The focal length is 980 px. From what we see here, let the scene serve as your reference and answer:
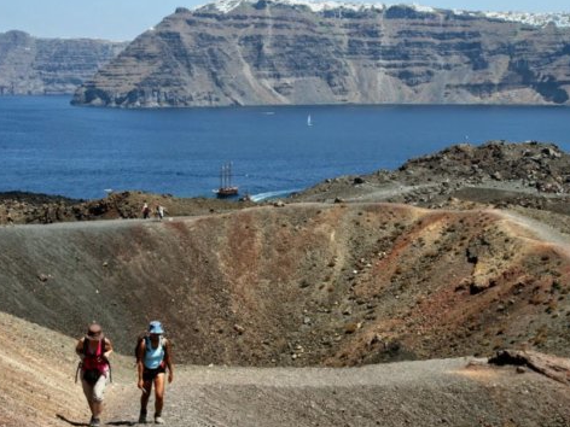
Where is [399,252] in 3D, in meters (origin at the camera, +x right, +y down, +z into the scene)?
(6.60, 2.27, 56.92)

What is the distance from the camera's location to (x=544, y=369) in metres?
32.7

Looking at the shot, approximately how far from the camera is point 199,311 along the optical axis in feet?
175

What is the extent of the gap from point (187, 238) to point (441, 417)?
98.8ft

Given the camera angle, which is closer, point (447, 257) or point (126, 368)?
point (126, 368)

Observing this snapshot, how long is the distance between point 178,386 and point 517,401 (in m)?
10.7

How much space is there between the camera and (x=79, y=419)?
24.5 meters

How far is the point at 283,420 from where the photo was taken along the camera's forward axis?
28.6 meters

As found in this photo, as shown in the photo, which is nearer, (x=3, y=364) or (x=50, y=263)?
(x=3, y=364)

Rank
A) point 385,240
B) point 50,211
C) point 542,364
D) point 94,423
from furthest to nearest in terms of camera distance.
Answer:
point 50,211, point 385,240, point 542,364, point 94,423

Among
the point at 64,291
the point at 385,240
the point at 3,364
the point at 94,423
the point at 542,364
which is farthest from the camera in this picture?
the point at 385,240

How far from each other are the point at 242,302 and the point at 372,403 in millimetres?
24049

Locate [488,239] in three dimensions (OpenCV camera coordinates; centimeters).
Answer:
(1112, 142, 5385)

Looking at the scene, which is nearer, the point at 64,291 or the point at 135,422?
the point at 135,422

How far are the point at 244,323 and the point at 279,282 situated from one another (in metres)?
4.57

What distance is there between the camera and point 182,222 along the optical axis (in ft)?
197

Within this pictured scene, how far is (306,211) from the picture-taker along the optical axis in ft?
204

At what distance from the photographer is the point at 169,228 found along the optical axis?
193 ft

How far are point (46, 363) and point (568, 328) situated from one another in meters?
22.1

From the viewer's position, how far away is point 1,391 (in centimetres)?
2380

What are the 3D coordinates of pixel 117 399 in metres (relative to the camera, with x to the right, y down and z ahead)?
(-4.80, 5.36, 28.17)

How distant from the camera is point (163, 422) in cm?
2453

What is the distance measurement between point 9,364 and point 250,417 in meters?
7.16
